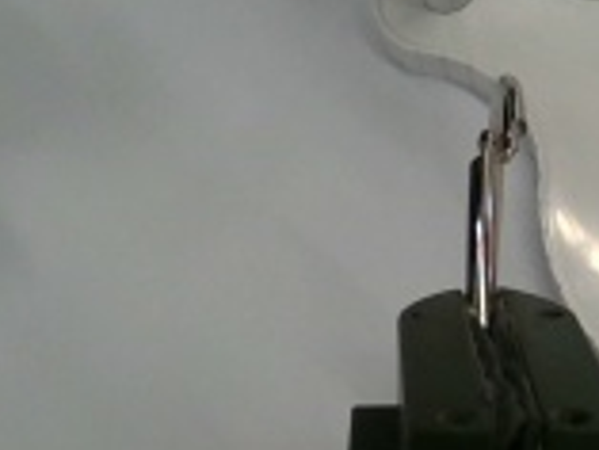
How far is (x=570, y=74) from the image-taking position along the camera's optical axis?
0.28 meters

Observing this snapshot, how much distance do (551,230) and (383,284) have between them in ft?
0.20

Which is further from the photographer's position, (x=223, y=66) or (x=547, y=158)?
(x=223, y=66)

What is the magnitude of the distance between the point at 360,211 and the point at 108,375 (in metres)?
0.11

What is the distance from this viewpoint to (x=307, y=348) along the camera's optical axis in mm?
294

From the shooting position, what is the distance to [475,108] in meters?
0.30

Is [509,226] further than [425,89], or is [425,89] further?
[425,89]

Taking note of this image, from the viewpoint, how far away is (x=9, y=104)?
1.235 ft

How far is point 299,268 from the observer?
306mm

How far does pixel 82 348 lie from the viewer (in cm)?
32.5

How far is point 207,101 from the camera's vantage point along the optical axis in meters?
0.34

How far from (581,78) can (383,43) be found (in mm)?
81

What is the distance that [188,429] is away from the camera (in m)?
0.30

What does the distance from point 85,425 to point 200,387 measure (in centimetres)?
4.7

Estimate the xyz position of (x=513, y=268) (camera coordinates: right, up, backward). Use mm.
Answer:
(74, -15, -280)

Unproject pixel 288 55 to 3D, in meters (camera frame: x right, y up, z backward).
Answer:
(-0.003, 0.066, -0.340)

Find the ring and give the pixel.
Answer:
[482,226]
